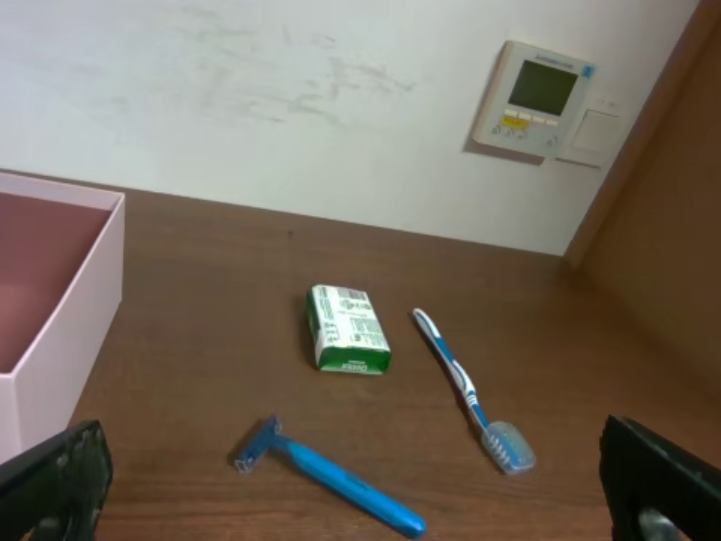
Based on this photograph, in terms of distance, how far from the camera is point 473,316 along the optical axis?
1.747 ft

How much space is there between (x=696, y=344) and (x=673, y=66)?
1.195 ft

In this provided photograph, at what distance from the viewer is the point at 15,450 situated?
0.663 ft

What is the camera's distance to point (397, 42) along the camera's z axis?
1.841 feet

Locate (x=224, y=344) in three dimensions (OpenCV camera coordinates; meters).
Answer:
(-0.107, 0.058, 0.378)

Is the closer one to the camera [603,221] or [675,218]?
[675,218]

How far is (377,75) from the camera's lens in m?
0.575

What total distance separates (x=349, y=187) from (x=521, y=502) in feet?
1.403

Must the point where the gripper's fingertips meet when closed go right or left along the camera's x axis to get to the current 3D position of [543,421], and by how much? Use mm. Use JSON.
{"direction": "right", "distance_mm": 155}

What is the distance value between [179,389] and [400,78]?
0.437 metres

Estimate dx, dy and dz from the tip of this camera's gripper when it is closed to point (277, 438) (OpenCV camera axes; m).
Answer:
(-0.048, 0.069, 0.206)

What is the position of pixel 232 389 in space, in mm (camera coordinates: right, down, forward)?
(-90, 84, 339)

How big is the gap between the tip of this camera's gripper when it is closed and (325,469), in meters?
0.209

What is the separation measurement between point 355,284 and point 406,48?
0.283m

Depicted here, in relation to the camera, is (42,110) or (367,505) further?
(42,110)

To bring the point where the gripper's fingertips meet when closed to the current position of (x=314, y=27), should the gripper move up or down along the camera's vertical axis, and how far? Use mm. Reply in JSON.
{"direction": "up", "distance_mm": 301}

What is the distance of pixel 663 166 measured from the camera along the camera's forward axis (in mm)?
666

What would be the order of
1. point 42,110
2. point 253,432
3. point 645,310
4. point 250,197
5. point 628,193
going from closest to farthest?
point 253,432 < point 42,110 < point 250,197 < point 645,310 < point 628,193

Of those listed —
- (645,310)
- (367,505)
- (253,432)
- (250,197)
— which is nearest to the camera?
(367,505)

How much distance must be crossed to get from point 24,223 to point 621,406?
525 mm

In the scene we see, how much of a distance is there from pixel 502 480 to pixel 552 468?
50 millimetres

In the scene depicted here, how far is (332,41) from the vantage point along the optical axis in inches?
21.40

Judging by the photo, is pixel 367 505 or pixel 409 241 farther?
pixel 409 241

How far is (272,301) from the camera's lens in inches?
17.70

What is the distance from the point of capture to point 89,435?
8.9 centimetres

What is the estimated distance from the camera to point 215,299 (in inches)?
16.79

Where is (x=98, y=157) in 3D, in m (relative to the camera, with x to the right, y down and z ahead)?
(-0.302, -0.131, 0.547)
